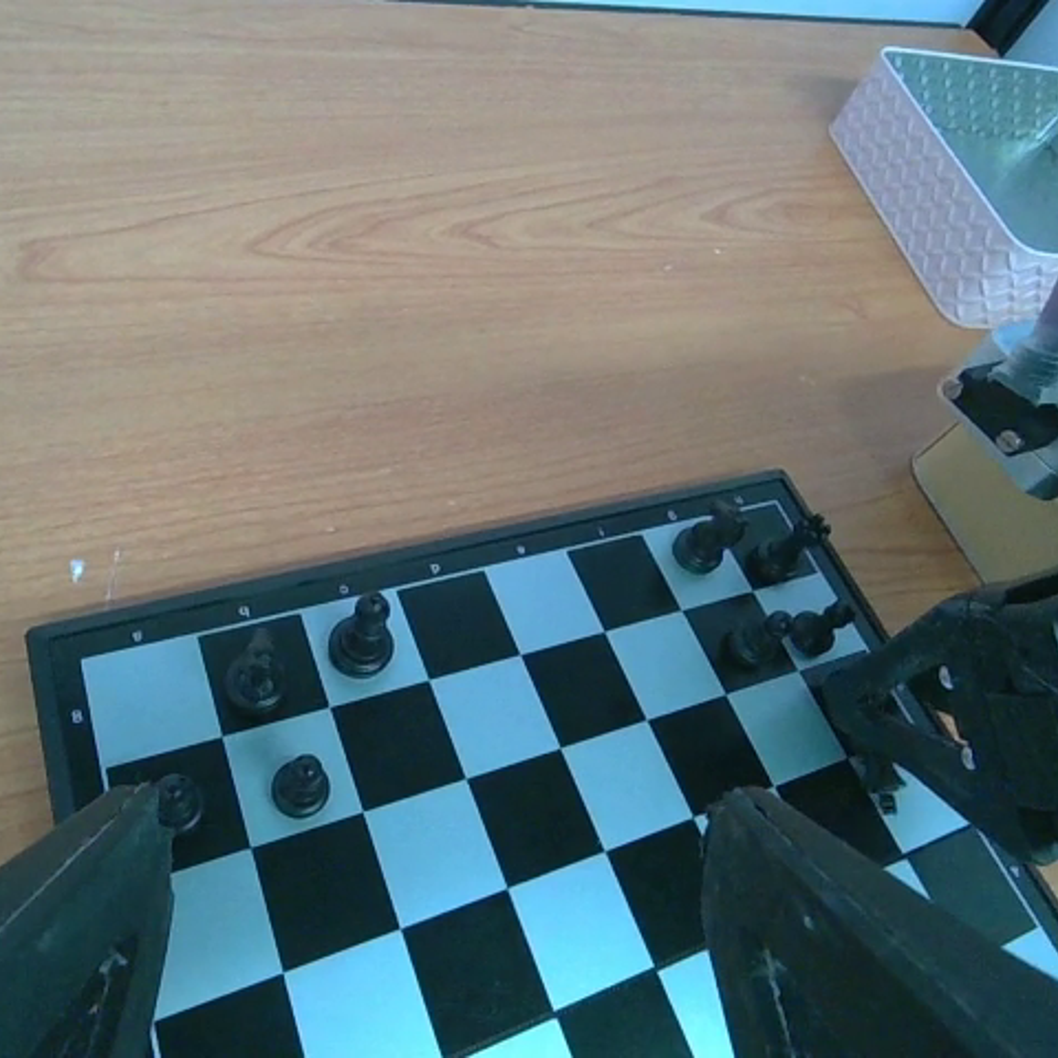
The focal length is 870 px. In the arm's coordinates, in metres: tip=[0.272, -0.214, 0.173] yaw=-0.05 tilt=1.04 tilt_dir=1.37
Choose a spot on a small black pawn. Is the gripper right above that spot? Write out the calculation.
Small black pawn: at (702, 545)
Where the gripper would land: (302, 988)
Gap right in the image ≈ 0.126 m
Gap up in the image ≈ 0.139 m
Image right, in the arm's axes = (cos(yaw), sin(yaw)) = (cos(-0.05), sin(-0.05)) = (0.999, -0.050)
Image up, in the arm's axes = (-sin(yaw), cos(yaw)) = (0.050, 0.999)
Move = gap right * image right + gap up * image up = 0.126 * (0.999, -0.050) + 0.139 * (0.050, 0.999) = (0.133, 0.133) m
Goal = tip + move = (0.272, -0.214) + (0.133, 0.133) = (0.405, -0.081) m
Length of the move = sqrt(0.133^2 + 0.133^2) = 0.188 m
Lined up (within 0.02 m)? 0.188 >= 0.02, so no
